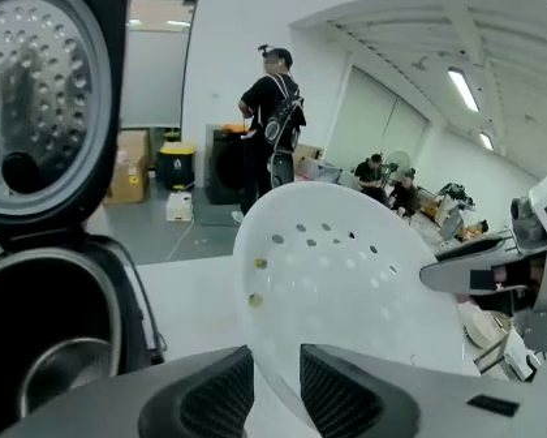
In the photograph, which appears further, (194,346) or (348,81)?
(348,81)

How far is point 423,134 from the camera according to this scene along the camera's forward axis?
14.608 feet

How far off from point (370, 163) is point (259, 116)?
2.55 m

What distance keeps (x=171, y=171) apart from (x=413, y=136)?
544.3cm

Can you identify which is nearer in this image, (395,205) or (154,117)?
(154,117)

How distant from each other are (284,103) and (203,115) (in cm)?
157.7

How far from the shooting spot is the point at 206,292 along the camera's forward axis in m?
0.37

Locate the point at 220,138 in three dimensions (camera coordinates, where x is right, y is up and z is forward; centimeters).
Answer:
(-53.5, 83.0, 195.7)

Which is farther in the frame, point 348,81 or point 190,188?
point 348,81

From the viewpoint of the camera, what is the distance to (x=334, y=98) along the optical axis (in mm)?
2987

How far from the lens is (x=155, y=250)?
1452mm

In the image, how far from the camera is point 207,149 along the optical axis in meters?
2.19

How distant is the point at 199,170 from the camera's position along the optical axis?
257.6 centimetres

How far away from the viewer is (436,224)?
177.47 inches

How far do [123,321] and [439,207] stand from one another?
649.2 centimetres

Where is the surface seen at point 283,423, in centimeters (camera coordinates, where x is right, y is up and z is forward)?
(1.3, -28.2, 18.7)

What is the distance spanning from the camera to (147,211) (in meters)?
1.90
